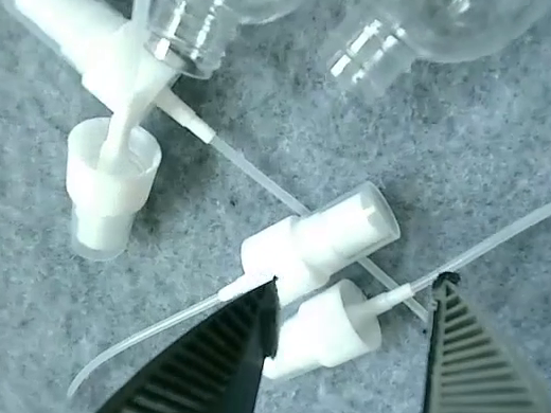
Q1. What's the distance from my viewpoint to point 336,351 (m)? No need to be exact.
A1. 0.13 meters.

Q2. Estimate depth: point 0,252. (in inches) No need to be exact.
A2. 7 inches.

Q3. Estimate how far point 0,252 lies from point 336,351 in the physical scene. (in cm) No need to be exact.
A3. 12 centimeters.

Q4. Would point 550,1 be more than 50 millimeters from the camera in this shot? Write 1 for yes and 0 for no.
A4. 1

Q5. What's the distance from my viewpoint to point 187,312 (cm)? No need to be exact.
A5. 17 centimeters.

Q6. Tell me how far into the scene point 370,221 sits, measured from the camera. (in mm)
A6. 121 millimeters.

